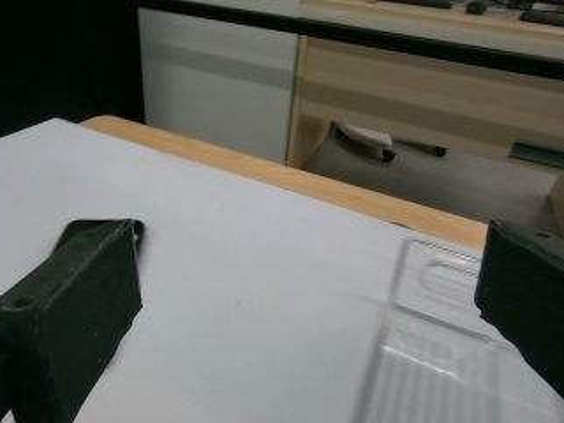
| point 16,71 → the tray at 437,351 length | 1.537 meters. |
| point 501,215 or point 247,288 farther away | Point 501,215. |
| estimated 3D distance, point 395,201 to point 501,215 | 1.419 meters. |
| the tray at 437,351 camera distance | 0.305 meters. |
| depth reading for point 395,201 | 0.512 meters. |
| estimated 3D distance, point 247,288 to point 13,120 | 1.388 meters. |
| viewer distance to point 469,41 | 1.174 meters. |
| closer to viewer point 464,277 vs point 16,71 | Point 464,277. |
